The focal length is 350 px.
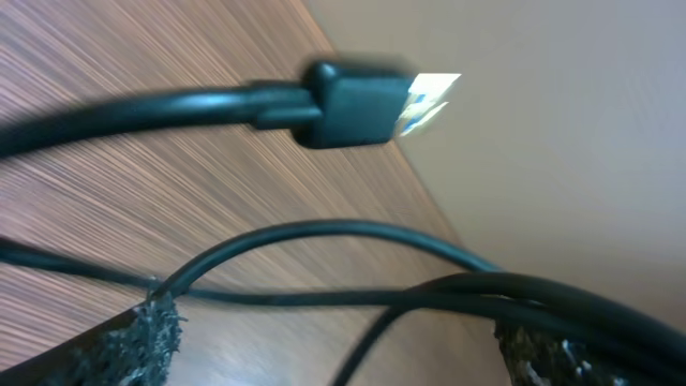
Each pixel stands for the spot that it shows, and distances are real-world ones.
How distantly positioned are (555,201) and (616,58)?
0.227 metres

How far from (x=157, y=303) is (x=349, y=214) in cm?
30.0

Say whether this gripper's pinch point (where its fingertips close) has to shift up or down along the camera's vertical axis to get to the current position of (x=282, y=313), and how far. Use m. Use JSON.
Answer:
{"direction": "down", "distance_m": 0.066}

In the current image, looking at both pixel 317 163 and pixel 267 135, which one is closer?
pixel 267 135

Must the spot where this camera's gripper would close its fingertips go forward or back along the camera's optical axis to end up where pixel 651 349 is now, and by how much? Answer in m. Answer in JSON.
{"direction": "back", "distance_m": 0.033}

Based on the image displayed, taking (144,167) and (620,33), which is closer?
(144,167)

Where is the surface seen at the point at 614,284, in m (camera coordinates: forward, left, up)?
(0.618, -0.487, -0.163)

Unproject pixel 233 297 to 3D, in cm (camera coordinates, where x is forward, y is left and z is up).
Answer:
(25.4, 8.1, -7.6)

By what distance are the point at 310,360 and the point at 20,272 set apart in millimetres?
219

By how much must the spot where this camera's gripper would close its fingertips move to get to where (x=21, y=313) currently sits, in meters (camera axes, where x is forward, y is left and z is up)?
(0.068, 0.151, -0.023)

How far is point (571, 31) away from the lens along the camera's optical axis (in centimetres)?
31.3

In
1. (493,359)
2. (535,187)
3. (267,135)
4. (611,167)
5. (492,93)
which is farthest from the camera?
(493,359)

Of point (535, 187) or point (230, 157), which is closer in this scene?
point (230, 157)

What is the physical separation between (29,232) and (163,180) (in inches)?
2.84

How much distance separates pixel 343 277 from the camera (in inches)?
14.12

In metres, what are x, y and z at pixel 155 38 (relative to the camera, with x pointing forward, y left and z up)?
(0.232, 0.126, 0.105)

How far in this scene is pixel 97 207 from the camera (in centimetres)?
19.3

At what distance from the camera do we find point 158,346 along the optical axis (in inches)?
3.34

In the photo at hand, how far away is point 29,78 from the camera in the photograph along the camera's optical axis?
17.6 cm

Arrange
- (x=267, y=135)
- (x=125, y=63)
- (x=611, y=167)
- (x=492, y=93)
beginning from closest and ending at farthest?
1. (x=125, y=63)
2. (x=267, y=135)
3. (x=492, y=93)
4. (x=611, y=167)

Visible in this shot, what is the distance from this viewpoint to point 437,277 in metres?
0.544

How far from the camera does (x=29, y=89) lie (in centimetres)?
17.6

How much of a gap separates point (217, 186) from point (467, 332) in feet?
1.787

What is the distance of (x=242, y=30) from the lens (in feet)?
0.963

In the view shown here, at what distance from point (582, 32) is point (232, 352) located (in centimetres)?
39.9

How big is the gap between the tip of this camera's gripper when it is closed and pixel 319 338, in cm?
24.6

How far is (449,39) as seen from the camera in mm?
350
